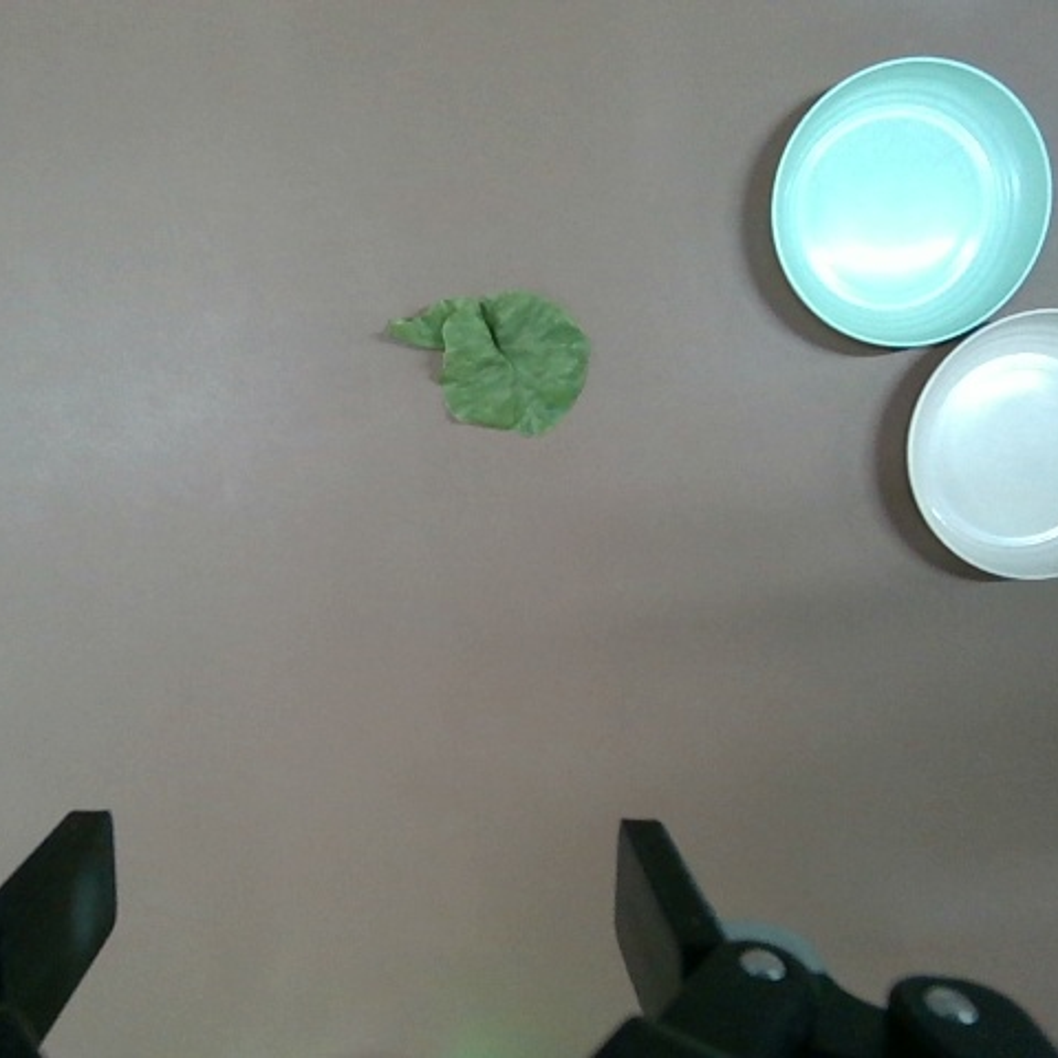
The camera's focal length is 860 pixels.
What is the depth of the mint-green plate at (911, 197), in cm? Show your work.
Physical size: about 19.8 cm
Opposite edges: (911, 58), (911, 344)
Size in the image = 344 - 58 = 286 px
Distance = focal length * physical size / size in the image = 860 * 19.8 / 286 = 59.5 cm
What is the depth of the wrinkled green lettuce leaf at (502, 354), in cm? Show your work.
Physical size: about 11.7 cm
Opposite edges: (458, 298), (554, 421)
Size in the image = sqrt((554 - 458)^2 + (421 - 298)^2) = 156 px
Distance = focal length * physical size / size in the image = 860 * 11.7 / 156 = 64.5 cm
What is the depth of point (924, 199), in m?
0.619
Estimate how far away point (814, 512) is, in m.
0.654
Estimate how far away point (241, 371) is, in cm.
64.6
